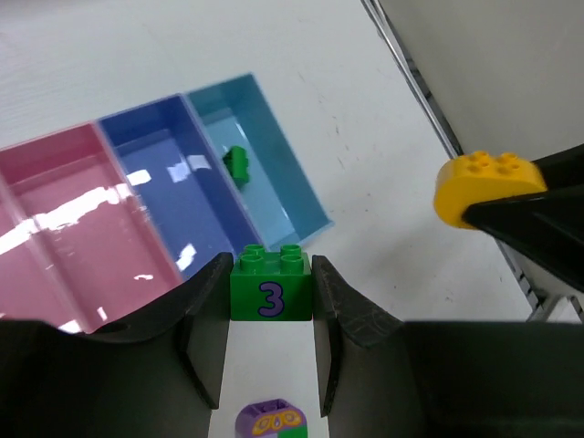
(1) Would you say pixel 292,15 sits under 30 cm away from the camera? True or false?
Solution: false
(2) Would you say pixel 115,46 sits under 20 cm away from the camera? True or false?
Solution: false
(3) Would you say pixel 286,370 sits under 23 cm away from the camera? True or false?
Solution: false
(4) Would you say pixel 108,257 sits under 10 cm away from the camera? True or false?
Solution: false
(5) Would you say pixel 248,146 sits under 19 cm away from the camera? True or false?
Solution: false
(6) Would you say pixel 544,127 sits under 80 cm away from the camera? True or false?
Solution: true
